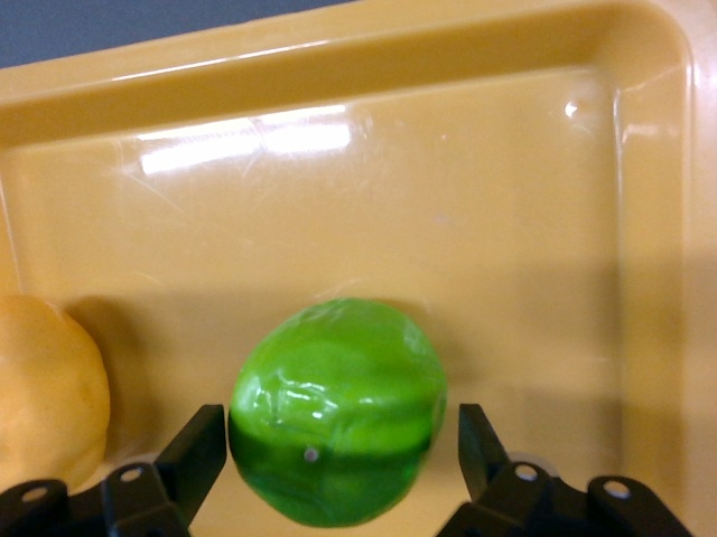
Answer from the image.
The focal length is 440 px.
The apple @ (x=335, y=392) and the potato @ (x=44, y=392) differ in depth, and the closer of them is the apple.
